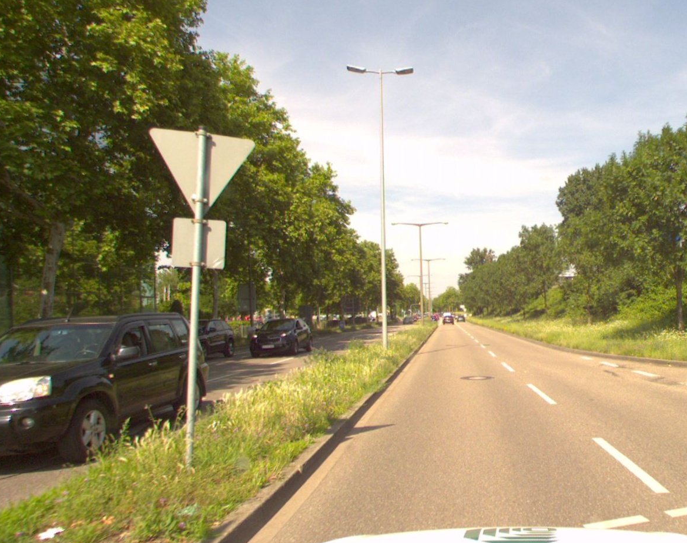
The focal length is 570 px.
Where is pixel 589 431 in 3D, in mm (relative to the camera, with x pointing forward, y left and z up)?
(6393, -2982, -1928)

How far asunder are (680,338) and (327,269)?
135 feet

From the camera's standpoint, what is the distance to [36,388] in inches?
269

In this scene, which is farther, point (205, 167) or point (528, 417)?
point (528, 417)

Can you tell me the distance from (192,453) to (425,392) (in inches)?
249

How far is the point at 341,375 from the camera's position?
1035 cm

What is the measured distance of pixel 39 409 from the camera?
261 inches

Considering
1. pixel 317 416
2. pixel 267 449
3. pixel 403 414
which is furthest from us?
pixel 403 414

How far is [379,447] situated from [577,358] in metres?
13.5

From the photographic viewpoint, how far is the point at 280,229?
116ft

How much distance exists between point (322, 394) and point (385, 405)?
4.17 feet

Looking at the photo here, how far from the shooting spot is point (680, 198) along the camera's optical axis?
1704cm

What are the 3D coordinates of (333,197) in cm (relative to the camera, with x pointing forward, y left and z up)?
(5180, 36, 624)

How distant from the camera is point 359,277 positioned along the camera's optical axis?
218 ft

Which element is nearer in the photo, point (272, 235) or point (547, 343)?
point (547, 343)

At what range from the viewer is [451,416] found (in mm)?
7941

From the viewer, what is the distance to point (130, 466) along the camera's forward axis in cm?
505

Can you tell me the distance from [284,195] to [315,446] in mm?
30306

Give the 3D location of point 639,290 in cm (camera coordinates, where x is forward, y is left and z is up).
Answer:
(3430, -1946, -108)

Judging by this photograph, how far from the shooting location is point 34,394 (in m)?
6.69

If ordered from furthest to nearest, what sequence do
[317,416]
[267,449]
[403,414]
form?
[403,414], [317,416], [267,449]

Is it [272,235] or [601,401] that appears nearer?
[601,401]

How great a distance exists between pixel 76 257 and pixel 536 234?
34198 millimetres
